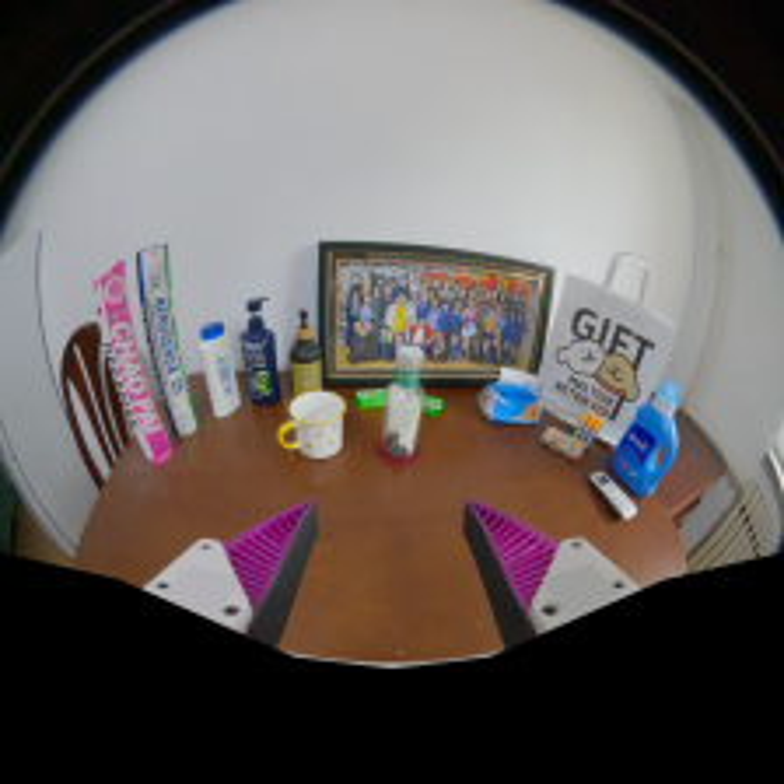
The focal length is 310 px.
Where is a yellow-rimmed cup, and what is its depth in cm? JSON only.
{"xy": [323, 432], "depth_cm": 49.5}
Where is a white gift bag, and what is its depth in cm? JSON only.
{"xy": [607, 351], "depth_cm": 56.3}
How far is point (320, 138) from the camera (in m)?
0.50
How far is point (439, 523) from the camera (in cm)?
43.3
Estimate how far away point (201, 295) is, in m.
0.65
